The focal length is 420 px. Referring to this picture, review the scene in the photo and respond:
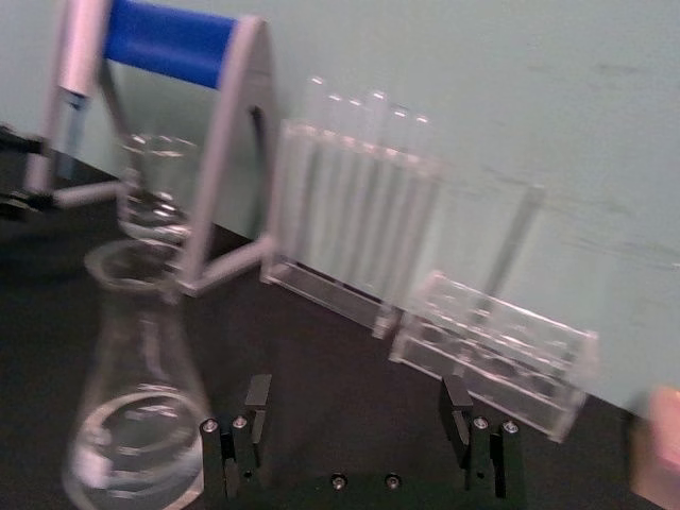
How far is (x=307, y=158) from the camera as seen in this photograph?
1.477 feet

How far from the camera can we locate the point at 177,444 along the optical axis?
0.807ft

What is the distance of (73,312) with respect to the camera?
0.380 meters

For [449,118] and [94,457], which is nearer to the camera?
[94,457]

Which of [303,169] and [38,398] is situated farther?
[303,169]

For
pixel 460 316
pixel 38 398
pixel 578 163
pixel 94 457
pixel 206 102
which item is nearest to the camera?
pixel 94 457

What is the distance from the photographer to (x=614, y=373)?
1.303 feet

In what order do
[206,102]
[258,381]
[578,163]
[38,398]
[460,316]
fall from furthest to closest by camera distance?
[206,102] > [460,316] > [578,163] > [38,398] > [258,381]

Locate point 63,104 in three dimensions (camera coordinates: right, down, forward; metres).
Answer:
(-0.340, -0.187, 0.514)

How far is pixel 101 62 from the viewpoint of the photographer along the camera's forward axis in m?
0.482

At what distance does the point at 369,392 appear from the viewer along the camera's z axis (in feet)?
1.188

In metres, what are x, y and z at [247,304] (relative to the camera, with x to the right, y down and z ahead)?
(-0.096, 0.052, 0.444)

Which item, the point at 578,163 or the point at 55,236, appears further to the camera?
the point at 55,236

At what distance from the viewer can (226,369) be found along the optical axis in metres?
0.356

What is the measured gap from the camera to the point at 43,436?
0.270 meters

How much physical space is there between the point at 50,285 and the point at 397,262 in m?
0.360

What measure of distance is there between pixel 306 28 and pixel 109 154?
1.402 feet

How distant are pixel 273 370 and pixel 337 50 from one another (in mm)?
332

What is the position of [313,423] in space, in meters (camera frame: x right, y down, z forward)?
(-0.018, 0.130, 0.322)

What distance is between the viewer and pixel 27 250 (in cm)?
45.6

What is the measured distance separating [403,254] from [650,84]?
0.860 feet

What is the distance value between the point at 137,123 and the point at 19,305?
366 millimetres

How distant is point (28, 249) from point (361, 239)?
373 mm
